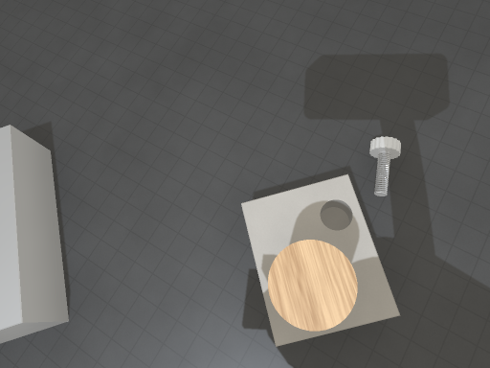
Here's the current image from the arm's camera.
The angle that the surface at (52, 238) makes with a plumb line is 0°.
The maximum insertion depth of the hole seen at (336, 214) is 16 mm.
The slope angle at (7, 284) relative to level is 0°.
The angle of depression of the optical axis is 69°.
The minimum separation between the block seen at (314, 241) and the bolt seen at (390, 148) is 17 mm.
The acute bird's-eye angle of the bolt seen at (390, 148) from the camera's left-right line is 78°.
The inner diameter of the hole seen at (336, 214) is 18 mm.
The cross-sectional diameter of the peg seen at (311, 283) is 33 mm.
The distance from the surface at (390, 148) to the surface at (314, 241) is 122 mm.
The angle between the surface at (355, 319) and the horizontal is 1°.
